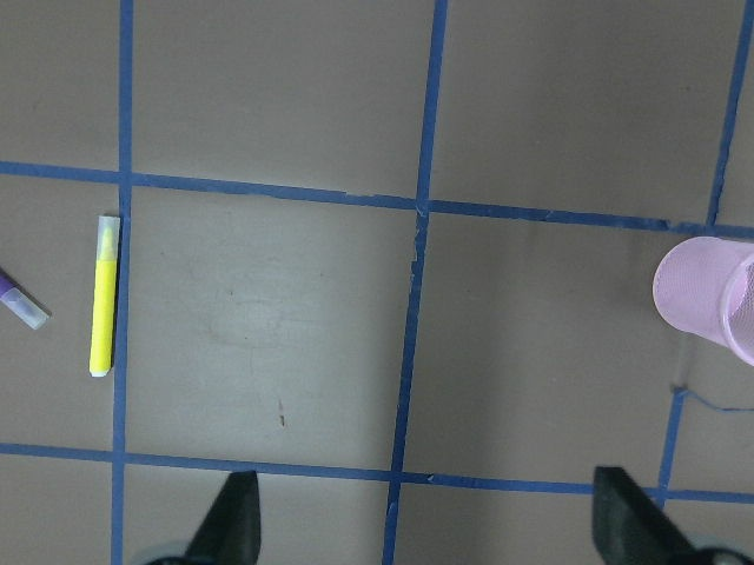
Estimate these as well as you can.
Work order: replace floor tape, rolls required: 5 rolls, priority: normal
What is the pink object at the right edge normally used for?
Holding drinks
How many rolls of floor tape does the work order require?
The work order requires 5 rolls of floor tape.
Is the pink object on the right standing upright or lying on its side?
It is lying on its side.
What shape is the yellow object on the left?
A long, thin stick
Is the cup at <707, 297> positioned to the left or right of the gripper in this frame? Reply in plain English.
Right for the cup at <707, 297>.
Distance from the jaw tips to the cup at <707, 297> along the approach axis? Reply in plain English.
22.6 centimeters.
